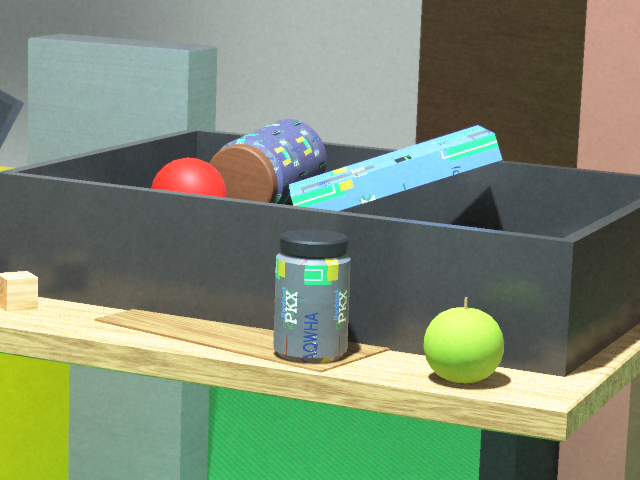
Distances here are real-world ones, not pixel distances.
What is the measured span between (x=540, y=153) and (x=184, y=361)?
521.6 centimetres

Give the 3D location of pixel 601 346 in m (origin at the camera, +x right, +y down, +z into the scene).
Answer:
(0.260, 0.098, 1.735)

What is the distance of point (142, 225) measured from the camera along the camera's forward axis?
180.4cm

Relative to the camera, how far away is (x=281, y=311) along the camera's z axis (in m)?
1.649

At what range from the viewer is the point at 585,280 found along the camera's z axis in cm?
166.4

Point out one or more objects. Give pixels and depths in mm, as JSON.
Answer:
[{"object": "cube", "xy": [18, 291], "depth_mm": 1805}, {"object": "jar", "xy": [312, 296], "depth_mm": 1633}]

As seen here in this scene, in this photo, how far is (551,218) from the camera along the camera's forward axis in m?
2.033

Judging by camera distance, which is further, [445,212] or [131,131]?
[131,131]

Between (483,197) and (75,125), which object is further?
(75,125)

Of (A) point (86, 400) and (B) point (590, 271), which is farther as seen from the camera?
(A) point (86, 400)

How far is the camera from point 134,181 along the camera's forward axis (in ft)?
6.851

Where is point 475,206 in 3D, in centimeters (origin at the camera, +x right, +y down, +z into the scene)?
(17.1, -3.7, 206.9)

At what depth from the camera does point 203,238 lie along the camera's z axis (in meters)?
1.777

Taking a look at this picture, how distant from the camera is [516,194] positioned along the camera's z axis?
6.712 ft

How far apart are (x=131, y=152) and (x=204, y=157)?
15.0cm

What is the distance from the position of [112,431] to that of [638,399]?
1.096 m

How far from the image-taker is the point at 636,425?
384.3 cm

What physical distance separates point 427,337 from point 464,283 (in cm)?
8.9
